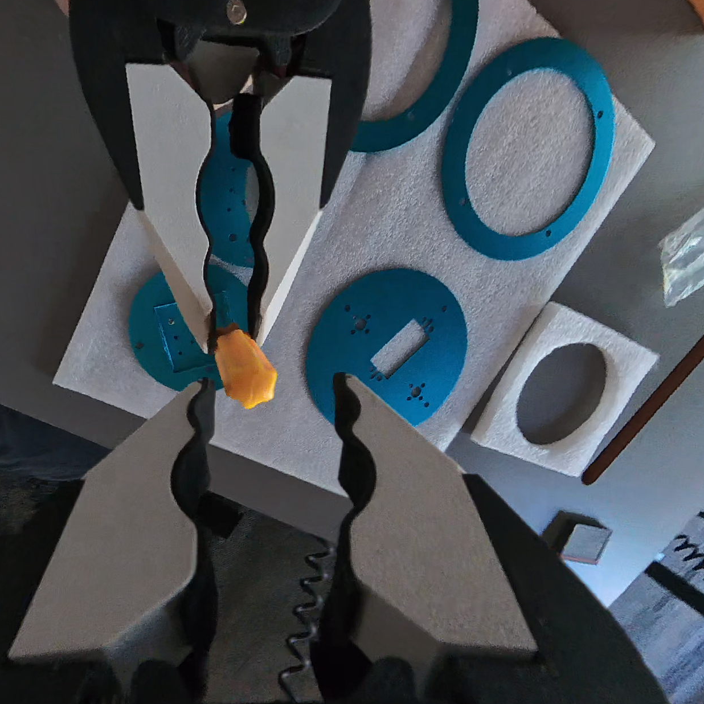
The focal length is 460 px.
In this image, the depth of point (131, 336) is roughly 10.2 inches.
The straight-line distance between point (442, 193) and point (488, 117) is 1.9 inches.
Point (653, 72) appears at a camera distance of 13.9 inches.
Relative to the camera, point (442, 193) sits at a depth of 12.4 inches.
Between point (556, 659) and point (279, 401), the nearer to the camera turns out to be point (556, 659).
Point (488, 117) lies at roughly 12.4 inches from the camera.
